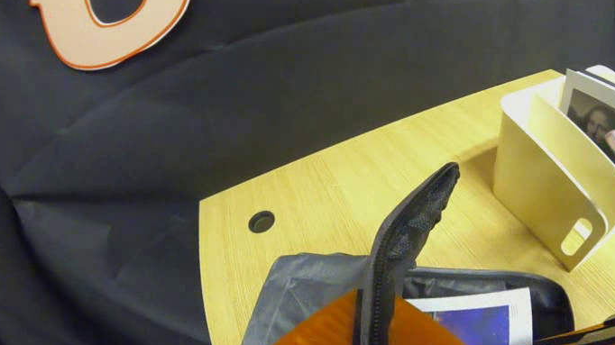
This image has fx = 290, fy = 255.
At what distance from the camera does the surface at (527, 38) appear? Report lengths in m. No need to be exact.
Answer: 0.54
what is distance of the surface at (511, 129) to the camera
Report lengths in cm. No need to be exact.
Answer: 32
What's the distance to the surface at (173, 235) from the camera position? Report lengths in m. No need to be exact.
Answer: 0.68
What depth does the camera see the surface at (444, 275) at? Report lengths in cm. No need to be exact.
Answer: 30
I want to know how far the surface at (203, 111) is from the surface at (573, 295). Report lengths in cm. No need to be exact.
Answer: 70
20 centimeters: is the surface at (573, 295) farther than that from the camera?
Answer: yes
